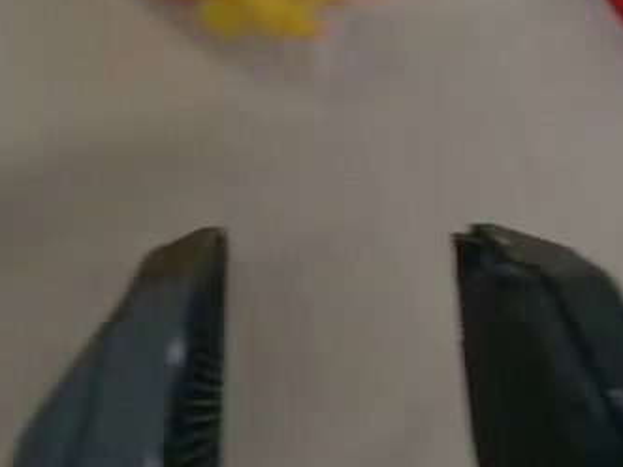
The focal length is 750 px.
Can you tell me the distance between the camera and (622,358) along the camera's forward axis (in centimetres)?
6.7

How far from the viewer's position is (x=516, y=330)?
0.076 meters

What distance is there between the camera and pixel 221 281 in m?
0.090

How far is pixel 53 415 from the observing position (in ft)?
0.215

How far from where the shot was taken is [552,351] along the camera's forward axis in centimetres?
6.9

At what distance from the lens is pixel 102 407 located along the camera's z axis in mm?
64

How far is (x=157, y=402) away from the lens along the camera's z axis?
64 mm

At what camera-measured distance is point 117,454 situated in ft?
0.199

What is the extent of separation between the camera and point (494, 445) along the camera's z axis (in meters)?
0.084
